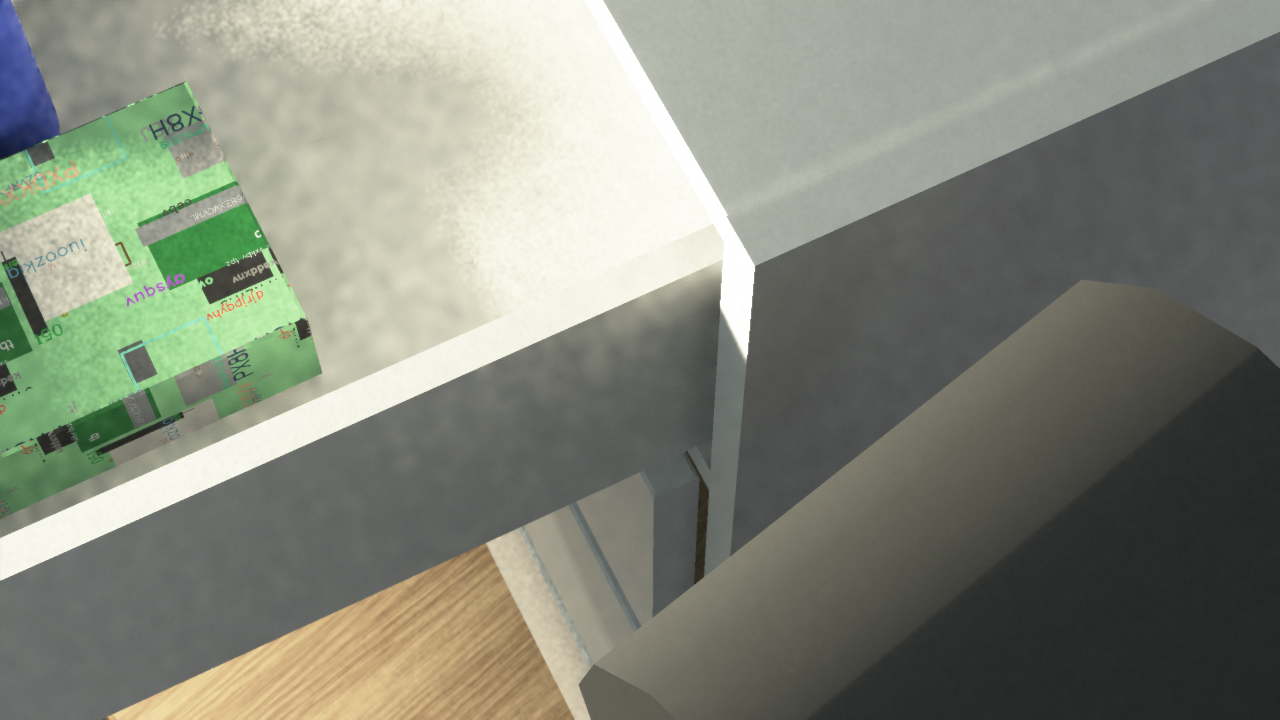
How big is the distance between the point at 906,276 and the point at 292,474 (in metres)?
0.127

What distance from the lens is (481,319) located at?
596 millimetres

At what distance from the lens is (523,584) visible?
2.992 ft

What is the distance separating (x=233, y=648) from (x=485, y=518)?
62mm

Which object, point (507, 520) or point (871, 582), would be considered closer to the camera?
point (871, 582)

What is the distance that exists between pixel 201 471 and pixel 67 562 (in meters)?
0.030

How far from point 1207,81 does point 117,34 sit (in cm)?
27.7

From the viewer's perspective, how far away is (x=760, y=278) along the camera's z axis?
18.57 inches

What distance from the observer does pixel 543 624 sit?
0.906 metres

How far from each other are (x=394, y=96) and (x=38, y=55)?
0.291ft

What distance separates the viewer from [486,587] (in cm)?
97.8

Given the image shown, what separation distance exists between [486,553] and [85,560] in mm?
501

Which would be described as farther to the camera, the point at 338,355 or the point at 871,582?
the point at 338,355

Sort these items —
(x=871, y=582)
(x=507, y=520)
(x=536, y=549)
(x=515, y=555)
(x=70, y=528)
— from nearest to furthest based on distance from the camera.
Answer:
(x=871, y=582), (x=70, y=528), (x=507, y=520), (x=536, y=549), (x=515, y=555)

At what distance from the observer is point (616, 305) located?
50.1cm

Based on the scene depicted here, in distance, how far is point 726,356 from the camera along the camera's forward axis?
51.7 centimetres

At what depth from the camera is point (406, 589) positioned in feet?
3.208

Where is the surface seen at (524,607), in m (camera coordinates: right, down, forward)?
(-0.043, 0.091, 0.940)

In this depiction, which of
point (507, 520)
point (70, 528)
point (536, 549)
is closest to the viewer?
point (70, 528)

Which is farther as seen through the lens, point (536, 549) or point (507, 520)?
point (536, 549)

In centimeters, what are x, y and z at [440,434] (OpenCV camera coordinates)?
(-4.0, 1.5, 51.3)

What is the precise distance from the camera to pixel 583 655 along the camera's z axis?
83.8 centimetres

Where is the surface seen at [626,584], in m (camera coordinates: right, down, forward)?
(-0.004, 0.061, 0.689)
